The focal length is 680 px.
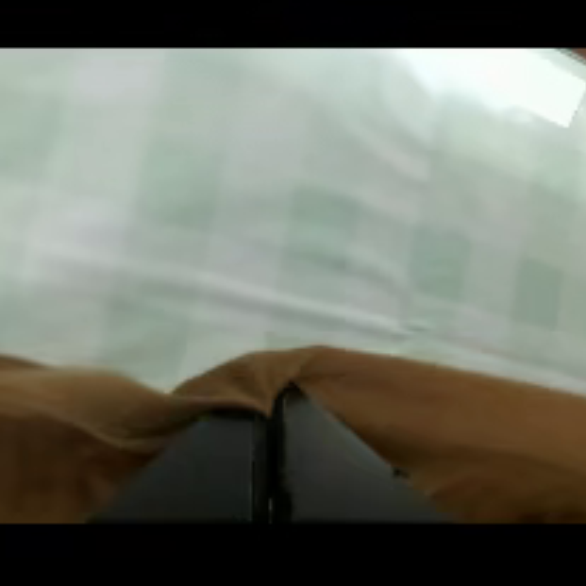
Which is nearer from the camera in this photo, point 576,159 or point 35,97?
point 35,97

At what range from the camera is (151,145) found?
307 millimetres

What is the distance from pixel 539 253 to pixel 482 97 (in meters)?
0.10

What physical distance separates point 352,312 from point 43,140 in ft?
0.56

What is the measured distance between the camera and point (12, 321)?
0.914ft

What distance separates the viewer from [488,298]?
396 mm

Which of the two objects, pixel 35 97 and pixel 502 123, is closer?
pixel 35 97

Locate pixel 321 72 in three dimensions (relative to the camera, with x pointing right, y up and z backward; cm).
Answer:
(1.4, 11.3, -34.9)

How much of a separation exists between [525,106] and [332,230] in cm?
15.6

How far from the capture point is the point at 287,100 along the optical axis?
0.34 meters

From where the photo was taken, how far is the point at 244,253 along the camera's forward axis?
0.33m

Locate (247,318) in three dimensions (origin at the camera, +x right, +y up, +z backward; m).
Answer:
(-0.022, -0.012, -0.326)

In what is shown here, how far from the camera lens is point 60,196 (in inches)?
11.36

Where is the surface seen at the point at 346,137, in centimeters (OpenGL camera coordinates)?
(2.8, 8.1, -35.5)

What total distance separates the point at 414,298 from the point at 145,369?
15.2cm

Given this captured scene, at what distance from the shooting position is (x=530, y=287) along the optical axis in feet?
1.35

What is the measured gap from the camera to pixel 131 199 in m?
0.30

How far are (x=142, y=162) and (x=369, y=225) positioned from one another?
0.12 metres

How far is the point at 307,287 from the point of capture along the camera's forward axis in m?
0.34

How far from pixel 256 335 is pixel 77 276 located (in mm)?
88
